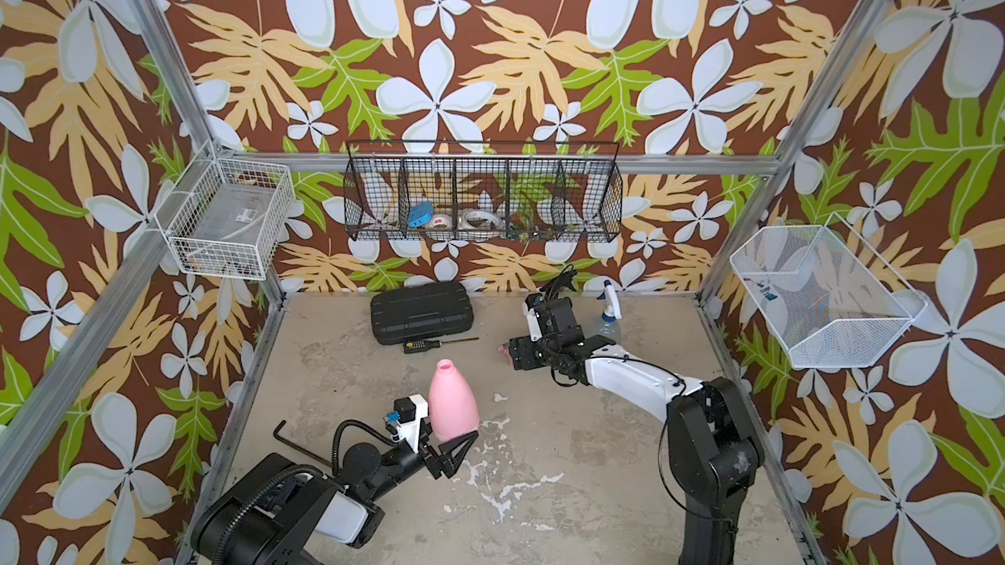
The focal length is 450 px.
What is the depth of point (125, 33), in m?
0.722
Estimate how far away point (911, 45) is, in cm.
68.8
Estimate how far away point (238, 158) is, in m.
0.935
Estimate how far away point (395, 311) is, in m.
1.114
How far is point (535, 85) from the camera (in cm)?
84.7
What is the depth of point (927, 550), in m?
0.648
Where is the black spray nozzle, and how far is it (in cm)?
(550, 290), 104.9 cm
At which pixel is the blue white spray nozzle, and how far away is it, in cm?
(611, 297), 98.2 cm
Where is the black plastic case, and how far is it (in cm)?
(404, 313), 110.2 cm
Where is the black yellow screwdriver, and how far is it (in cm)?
(409, 346), 109.2 cm
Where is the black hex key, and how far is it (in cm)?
(283, 439), 95.8 cm
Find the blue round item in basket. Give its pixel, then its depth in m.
(419, 216), 0.961 m
